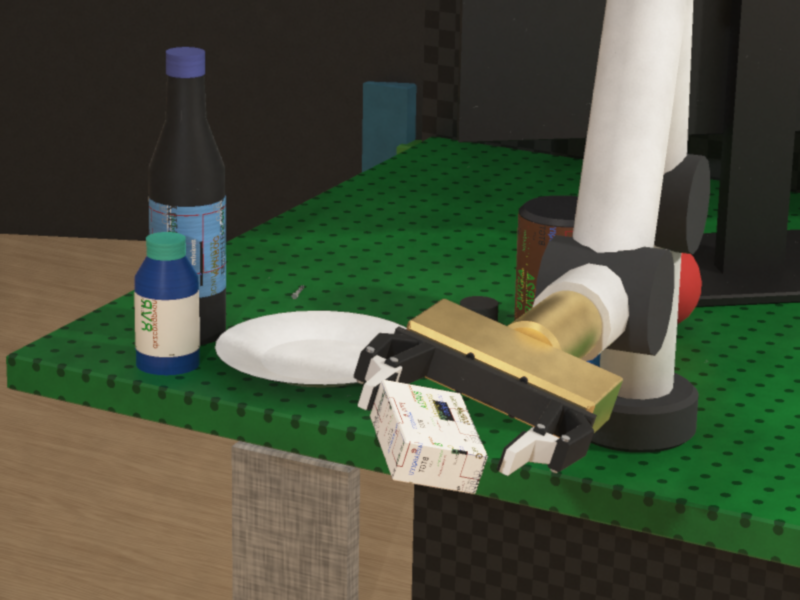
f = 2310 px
Please tell me the depth of the spot at pixel <629, 185> as seen from the camera. 1.49 meters
What's the depth of the box at pixel <428, 437> in this frame? 1.20 meters
Can you tell if the plate at pixel <301, 346> is more than 1.4 meters away from the camera? Answer yes or no. yes
Seen from the camera, which is farther off, the spot at pixel <621, 25> or the bottle at pixel <192, 185>? the bottle at pixel <192, 185>
Which is the far one, the spot at pixel <432, 591> or the spot at pixel <206, 245>? the spot at pixel <432, 591>
The spot at pixel <214, 429> or the spot at pixel <384, 78>: which one is nearer the camera? the spot at pixel <214, 429>
